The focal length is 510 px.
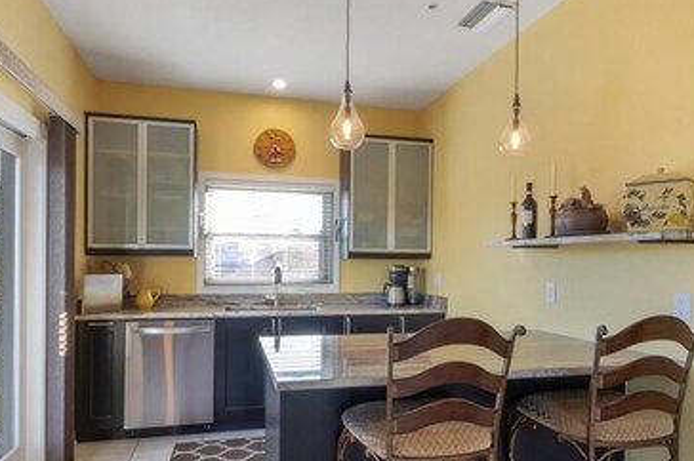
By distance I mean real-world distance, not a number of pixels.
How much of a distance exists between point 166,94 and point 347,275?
2161 millimetres

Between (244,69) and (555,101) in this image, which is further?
(244,69)

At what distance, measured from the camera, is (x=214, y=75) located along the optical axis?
4.02 metres

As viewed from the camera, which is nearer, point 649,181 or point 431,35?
point 649,181

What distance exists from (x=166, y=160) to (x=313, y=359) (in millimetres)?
2592

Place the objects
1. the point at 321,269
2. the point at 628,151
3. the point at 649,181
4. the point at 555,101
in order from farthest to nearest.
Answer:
1. the point at 321,269
2. the point at 555,101
3. the point at 628,151
4. the point at 649,181

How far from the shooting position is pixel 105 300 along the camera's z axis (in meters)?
3.76

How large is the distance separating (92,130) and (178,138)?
60 cm

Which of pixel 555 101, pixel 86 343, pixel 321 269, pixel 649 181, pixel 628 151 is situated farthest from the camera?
pixel 321 269

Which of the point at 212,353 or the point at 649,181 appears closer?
the point at 649,181

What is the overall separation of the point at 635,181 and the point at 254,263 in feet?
10.5

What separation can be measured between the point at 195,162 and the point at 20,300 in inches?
66.0

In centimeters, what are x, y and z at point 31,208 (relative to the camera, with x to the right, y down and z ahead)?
(-179, -11, 293)

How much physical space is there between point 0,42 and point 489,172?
2844 mm

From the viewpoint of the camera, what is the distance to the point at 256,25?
320cm

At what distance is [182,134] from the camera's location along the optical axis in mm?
4087

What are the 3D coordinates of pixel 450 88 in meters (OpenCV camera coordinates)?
(0.85, -1.13, 4.21)

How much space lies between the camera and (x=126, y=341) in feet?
11.7

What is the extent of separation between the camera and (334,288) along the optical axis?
459cm

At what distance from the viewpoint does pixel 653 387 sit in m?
2.09

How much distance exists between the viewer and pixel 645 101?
7.45ft

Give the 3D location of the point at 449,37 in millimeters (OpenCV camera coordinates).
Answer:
(650, -1207, 3306)

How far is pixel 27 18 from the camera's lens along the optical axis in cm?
272
